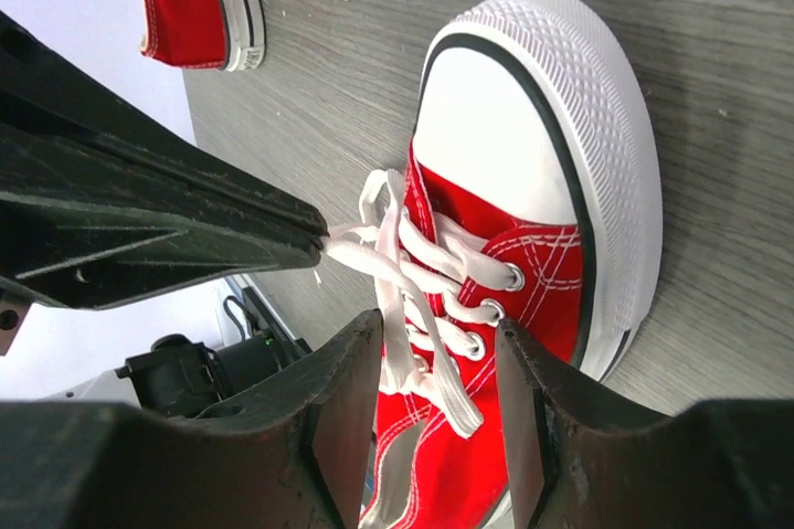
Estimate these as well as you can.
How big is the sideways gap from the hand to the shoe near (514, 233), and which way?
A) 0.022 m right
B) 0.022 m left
A) 0.022 m right

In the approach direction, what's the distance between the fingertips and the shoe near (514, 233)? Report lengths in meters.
0.008 m

